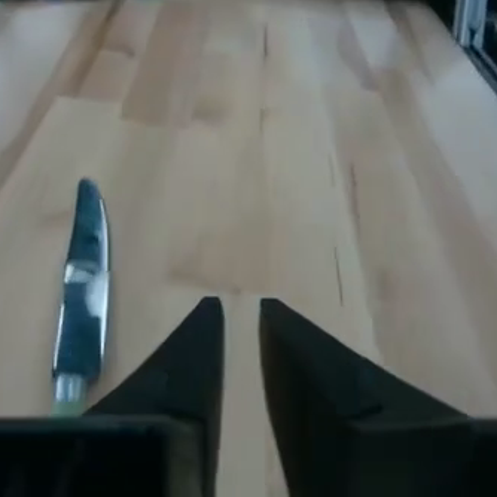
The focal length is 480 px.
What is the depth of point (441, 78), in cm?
38.3
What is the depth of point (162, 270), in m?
0.213
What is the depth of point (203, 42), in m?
0.388
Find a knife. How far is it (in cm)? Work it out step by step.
Pixel: (85, 280)
Edges: (63, 295), (107, 300)
Apparent size = √((107 − 63)² + (300 − 295)²) = 44 px
True size ≈ 1.8 cm
Distance = focal length × true size ÷ apparent size = 480 × 1.8 ÷ 44 = 19.6 cm
